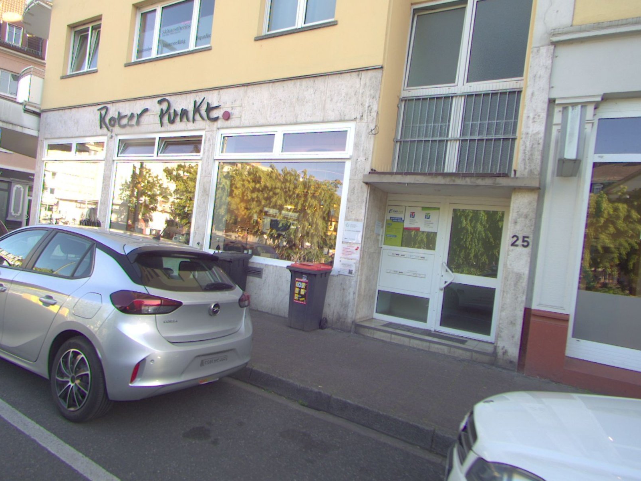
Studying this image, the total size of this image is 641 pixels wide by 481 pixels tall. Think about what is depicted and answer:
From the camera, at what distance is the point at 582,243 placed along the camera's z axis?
5.39m

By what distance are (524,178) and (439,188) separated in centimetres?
121

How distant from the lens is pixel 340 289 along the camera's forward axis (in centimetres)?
678

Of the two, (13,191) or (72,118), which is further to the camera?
(13,191)

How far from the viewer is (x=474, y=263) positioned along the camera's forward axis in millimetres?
6602

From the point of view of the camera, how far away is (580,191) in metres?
5.27

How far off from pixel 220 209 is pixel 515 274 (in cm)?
592

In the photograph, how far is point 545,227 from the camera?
17.9ft

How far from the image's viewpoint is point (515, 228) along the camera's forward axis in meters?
5.58

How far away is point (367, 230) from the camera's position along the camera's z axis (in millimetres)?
6712

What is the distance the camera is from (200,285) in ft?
11.2

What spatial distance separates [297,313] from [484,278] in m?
3.10

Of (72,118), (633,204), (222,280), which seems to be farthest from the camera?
(72,118)

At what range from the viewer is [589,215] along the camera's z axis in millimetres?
5378

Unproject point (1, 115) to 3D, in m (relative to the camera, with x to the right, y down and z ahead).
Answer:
(-9.40, -3.54, 11.43)

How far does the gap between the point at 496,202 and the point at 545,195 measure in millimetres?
1026

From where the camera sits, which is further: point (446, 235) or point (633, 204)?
point (633, 204)

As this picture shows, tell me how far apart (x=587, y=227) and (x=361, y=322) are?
139 inches

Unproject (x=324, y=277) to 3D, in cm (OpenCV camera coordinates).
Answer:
(7, 61, 679)

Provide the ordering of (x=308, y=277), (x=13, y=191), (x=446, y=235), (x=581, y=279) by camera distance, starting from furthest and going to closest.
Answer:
(x=13, y=191)
(x=446, y=235)
(x=308, y=277)
(x=581, y=279)

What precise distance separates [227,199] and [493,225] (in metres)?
5.46

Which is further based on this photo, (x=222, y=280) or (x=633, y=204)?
(x=633, y=204)

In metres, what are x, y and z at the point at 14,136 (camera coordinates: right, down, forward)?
(-9.89, -3.22, 12.57)
